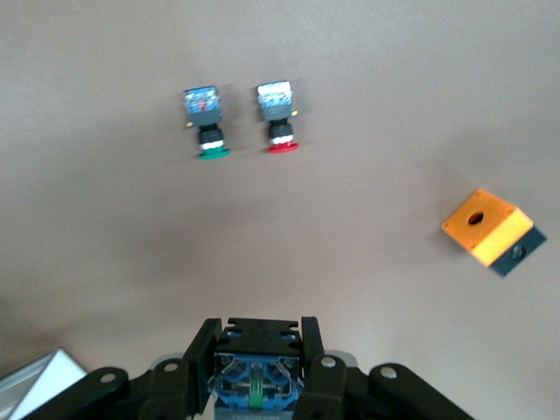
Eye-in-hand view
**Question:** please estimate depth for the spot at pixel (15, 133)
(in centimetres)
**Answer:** 39.2

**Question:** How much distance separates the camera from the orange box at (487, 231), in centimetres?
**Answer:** 40.3

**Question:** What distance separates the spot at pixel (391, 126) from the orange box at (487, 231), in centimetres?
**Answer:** 17.1

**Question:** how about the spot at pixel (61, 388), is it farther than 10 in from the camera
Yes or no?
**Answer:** Yes.

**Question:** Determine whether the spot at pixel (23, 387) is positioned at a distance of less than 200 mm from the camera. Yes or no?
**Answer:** No.

